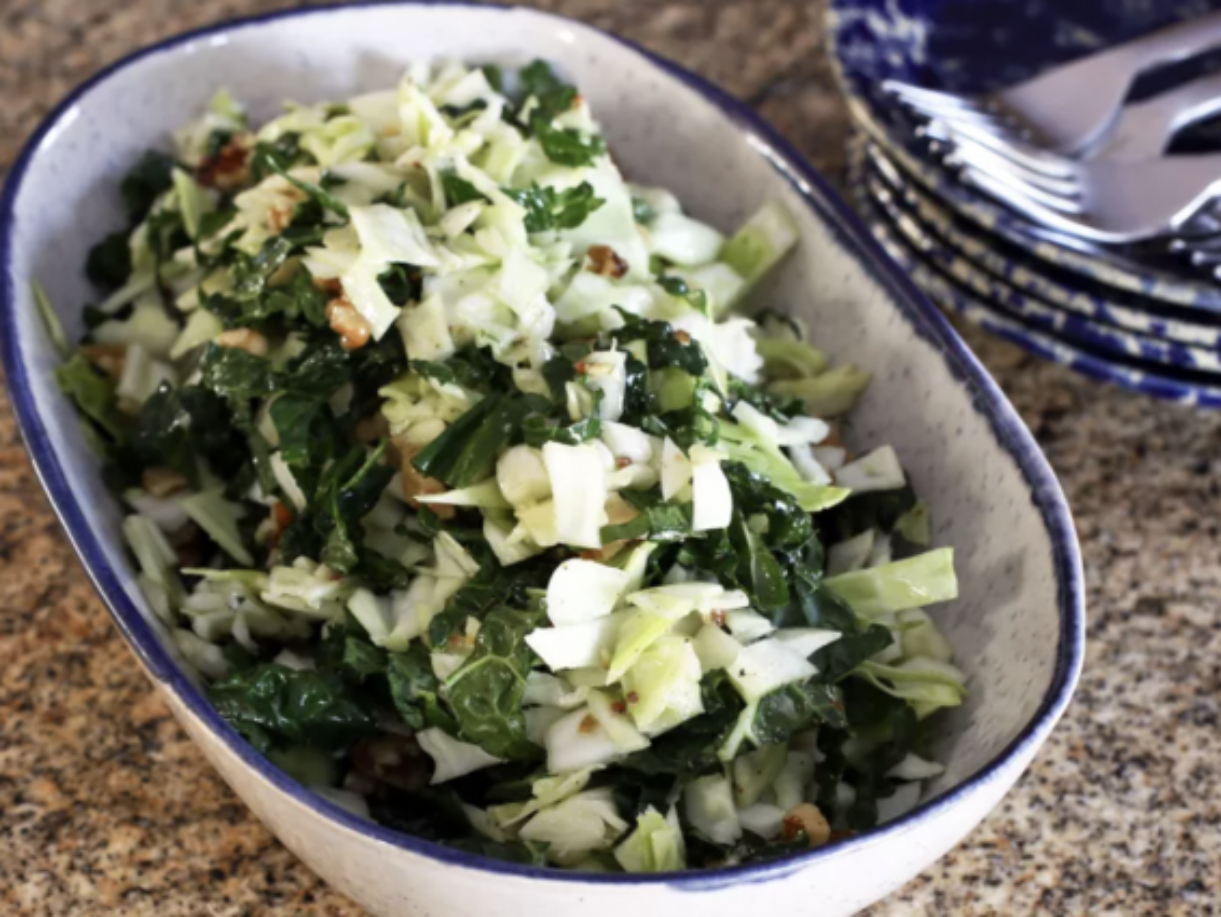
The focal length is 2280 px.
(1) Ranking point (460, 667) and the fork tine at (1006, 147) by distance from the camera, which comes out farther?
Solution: The fork tine at (1006, 147) is further.
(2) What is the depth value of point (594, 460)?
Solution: Point (594, 460) sits about 55.3 centimetres away.
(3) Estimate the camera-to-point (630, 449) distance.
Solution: It's 56.4 centimetres away.
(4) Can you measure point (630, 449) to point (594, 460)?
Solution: Estimated: 1.4 centimetres.
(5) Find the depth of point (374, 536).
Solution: That's 58.8 centimetres.
